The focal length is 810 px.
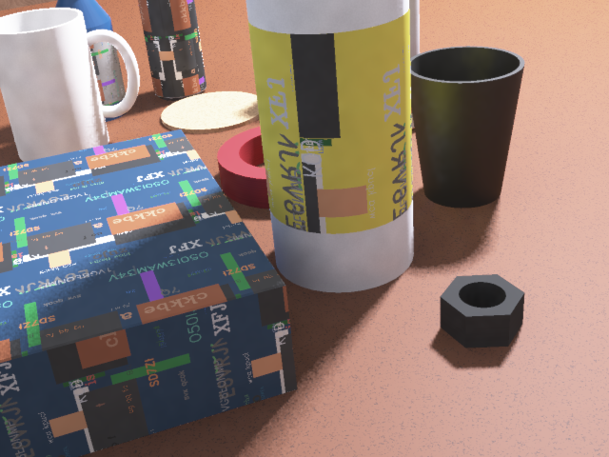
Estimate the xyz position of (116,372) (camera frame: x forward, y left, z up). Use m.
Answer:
(0.363, 0.084, -0.065)

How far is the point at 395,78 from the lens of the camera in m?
0.43

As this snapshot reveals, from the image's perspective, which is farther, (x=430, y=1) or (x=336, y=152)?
(x=430, y=1)

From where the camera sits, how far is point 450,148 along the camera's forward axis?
0.53 m

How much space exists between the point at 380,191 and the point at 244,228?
3.22 inches

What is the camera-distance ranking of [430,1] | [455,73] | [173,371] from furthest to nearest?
[430,1] → [455,73] → [173,371]

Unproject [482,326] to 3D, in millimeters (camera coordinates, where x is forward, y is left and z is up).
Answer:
(416, -92, -50)

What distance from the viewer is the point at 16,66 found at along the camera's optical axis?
0.64 m

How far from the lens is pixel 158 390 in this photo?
0.38 meters

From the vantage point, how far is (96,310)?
1.206 ft

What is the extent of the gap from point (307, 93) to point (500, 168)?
185 mm

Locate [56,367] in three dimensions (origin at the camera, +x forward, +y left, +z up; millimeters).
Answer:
(351, 108, -61)

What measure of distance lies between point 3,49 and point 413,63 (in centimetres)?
32.6

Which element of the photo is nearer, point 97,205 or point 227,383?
point 227,383

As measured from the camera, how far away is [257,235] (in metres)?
0.55

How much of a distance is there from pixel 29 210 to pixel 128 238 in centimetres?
7.8

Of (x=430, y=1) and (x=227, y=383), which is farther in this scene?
(x=430, y=1)

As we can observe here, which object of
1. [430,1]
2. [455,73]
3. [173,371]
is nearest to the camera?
[173,371]

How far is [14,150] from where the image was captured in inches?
28.30

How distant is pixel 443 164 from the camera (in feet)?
1.78

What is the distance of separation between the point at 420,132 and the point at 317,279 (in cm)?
13.6

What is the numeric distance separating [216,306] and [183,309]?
0.01 meters

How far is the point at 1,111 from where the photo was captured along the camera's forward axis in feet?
2.67
